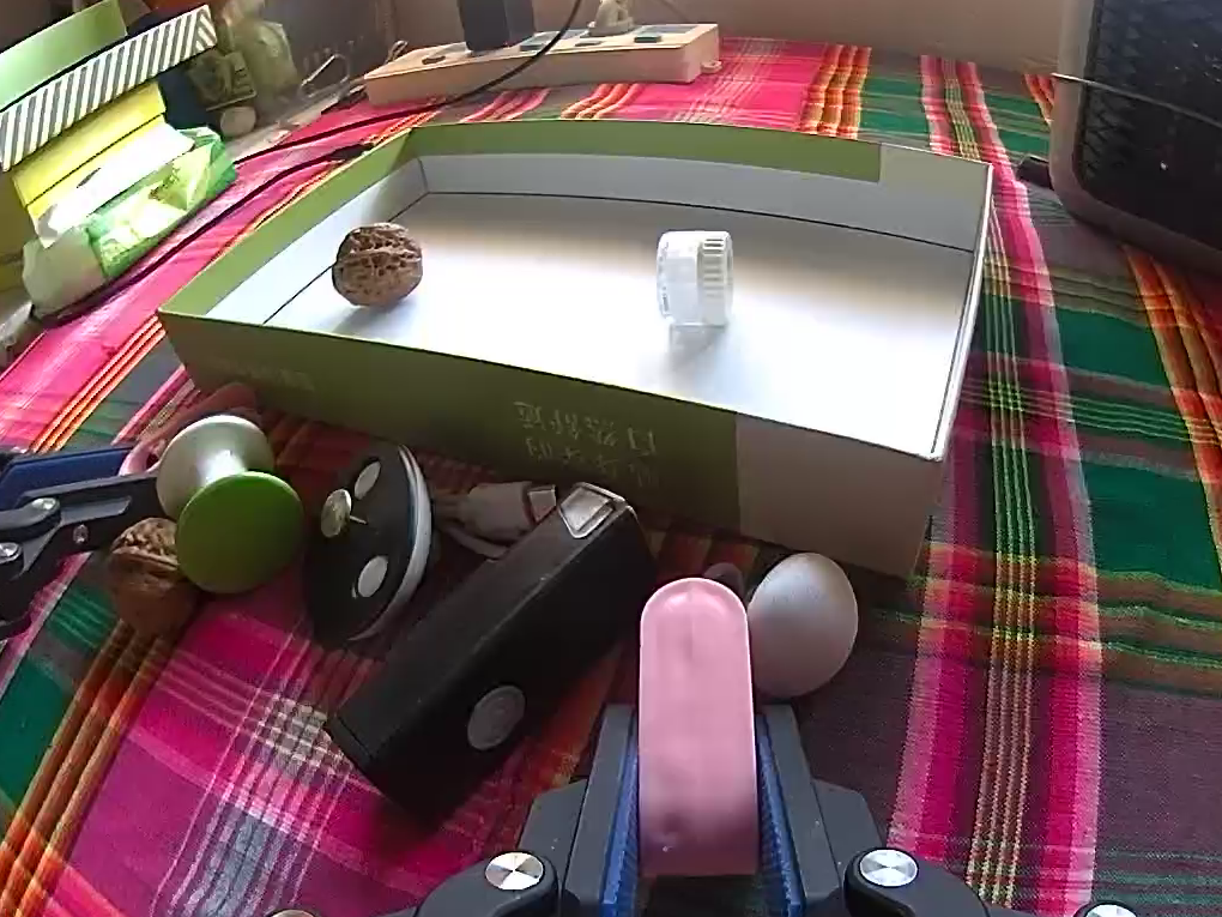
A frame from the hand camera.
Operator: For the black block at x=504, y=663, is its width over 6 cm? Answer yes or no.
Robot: No.
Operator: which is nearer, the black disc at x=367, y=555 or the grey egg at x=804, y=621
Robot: Going with the grey egg.
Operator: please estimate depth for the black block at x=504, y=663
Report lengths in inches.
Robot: Depth: 5 in.
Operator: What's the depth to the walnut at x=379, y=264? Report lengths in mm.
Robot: Maybe 217 mm.
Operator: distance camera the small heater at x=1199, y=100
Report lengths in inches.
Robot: Somewhere near 7 in.
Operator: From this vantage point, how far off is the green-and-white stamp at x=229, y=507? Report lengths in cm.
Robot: About 14 cm from the camera.
